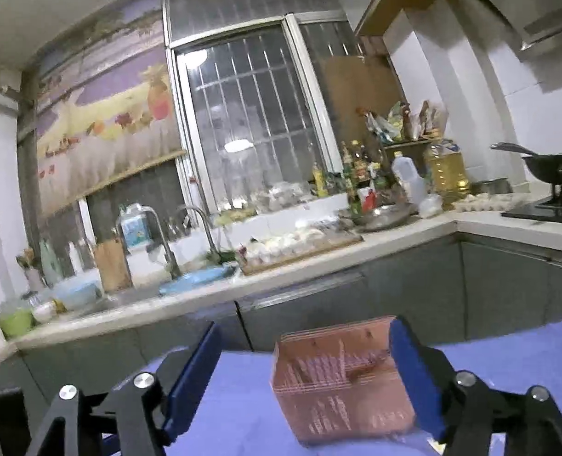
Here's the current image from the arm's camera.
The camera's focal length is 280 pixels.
range the spot at (400, 229) to the pink basket @ (343, 386) (metres)	0.75
the spot at (169, 52)/the pink basket @ (343, 386) closer to camera	pink basket @ (343, 386)
the spot at (419, 61) depth from viewpoint (metres)	1.08
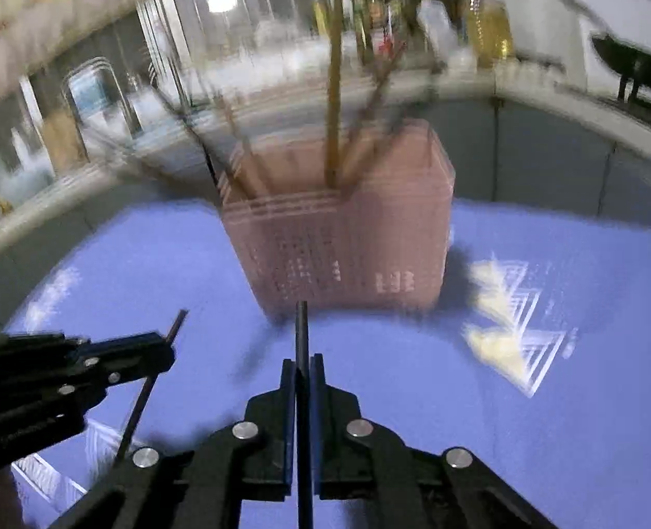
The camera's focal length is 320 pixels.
range the spot at (150, 98) to the pink lattice basket @ (341, 246) (metres)	1.19
the pink lattice basket @ (341, 246)/the spot at (136, 322) closer to camera	pink lattice basket @ (341, 246)
the spot at (478, 248) depth from viewpoint (metres)	0.30
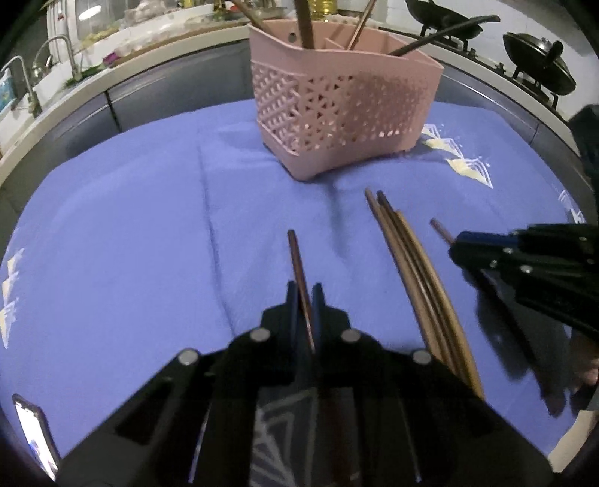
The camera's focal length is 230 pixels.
range the blue cloth @ (123, 262) to the pink utensil basket @ (348, 108) (metres)	0.20
the blue cloth @ (123, 262) depth from viewpoint (metres)	0.13
